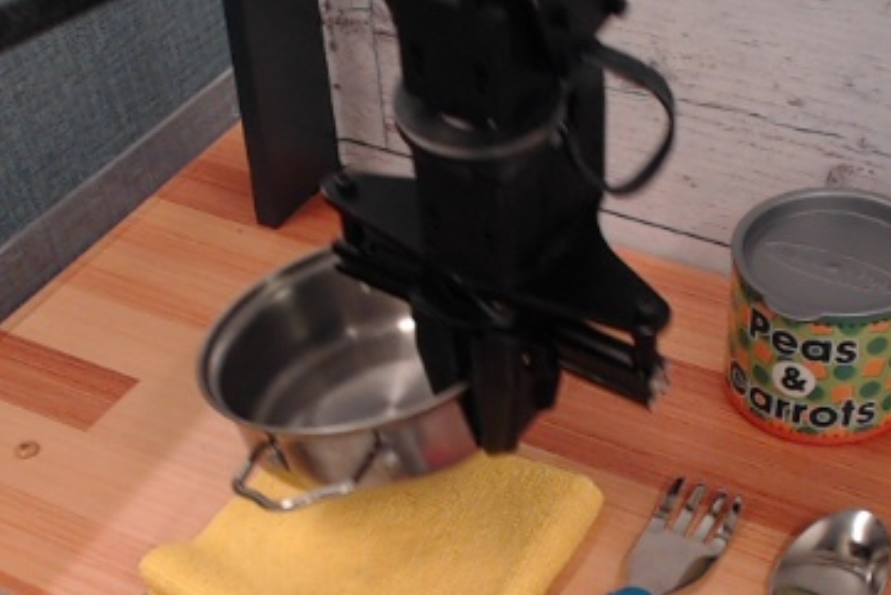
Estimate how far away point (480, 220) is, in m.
0.359
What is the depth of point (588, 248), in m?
0.380
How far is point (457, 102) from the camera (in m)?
0.335
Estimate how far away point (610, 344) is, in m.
0.384
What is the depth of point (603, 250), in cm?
37.9
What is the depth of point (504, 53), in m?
0.319
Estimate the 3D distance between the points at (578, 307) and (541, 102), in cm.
5.0
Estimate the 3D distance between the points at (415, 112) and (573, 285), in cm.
5.8
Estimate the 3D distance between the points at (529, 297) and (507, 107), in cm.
5.5
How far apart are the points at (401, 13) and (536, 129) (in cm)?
3.9
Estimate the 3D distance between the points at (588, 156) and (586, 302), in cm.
3.9
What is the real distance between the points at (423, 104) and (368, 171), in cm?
6.2
